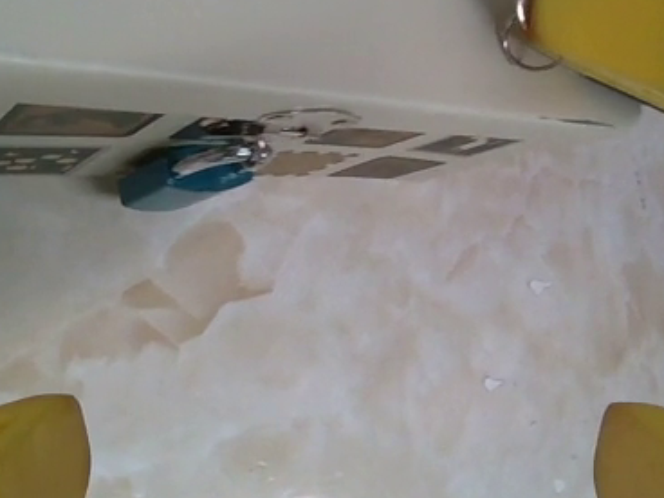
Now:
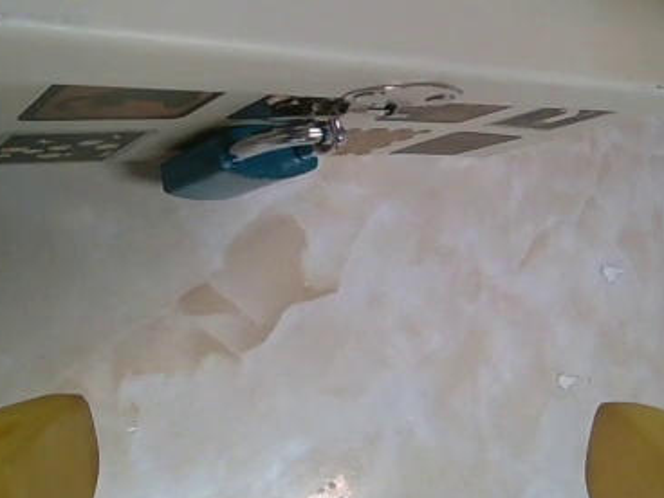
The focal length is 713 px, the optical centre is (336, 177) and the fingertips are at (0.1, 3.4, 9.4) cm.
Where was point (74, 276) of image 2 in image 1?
[31, 271]
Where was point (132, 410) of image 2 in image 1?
[77, 389]
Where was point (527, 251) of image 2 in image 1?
[456, 263]
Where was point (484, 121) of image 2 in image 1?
[405, 147]
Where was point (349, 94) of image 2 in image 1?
[263, 117]
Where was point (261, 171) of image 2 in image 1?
[202, 185]
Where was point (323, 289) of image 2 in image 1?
[258, 290]
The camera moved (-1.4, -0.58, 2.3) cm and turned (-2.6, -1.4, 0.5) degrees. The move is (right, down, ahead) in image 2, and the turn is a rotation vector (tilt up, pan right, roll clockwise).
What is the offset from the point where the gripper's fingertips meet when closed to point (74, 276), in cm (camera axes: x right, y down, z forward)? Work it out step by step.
Match in image 1: (31, 271)
Lens distortion: small
Corrected for the turn = (31, 271) rotated by (2.6, 1.4, -0.5) degrees = (54, 240)
Shift in y = 240 - 276 = -36 px
Pixels from centre = 240 - 177 = 63 px
Depth = (focal length * move down - pixels from centre * move ahead) / shift = (713 * (-0.58) - 63 * 2.3) / (-36) = (-413.54 - 144.9) / (-36) = -558.44 / (-36) = 15.5 cm
Right of the camera = (x - centre x) * depth / focal length = (74 - 336) * 15.5 / 713 = -5.7 cm
Down from the camera = (y - centre y) * depth / focal length = (276 - 177) * 15.5 / 713 = 2.2 cm
From the fingertips = (right, down, depth) - fingertips = (-5.7, 2.2, 15.5) - (0.1, 3.4, 9.4) = (-5.8, -1.2, 6.1) cm
Would the fingertips close on that exact spot? no
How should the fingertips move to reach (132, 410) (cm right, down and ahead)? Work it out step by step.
Match in image 1: (77, 389)
Lens distortion: small
Corrected for the turn = (77, 389) rotated by (2.6, 1.4, -0.5) degrees = (101, 355)
Shift in y = 355 - 410 = -55 px
Pixels from centre = 355 - 177 = 178 px
Depth = (focal length * move down - pixels from centre * move ahead) / shift = (713 * (-0.58) - 178 * 2.3) / (-55) = (-413.54 - 409.4) / (-55) = -822.94 / (-55) = 15.0 cm
Right of the camera = (x - centre x) * depth / focal length = (132 - 336) * 15.0 / 713 = -4.3 cm
Down from the camera = (y - centre y) * depth / focal length = (410 - 177) * 15.0 / 713 = 4.9 cm
From the fingertips = (right, down, depth) - fingertips = (-4.3, 4.9, 15.0) - (0.1, 3.4, 9.4) = (-4.4, 1.5, 5.6) cm
Would the fingertips close on that exact spot? no
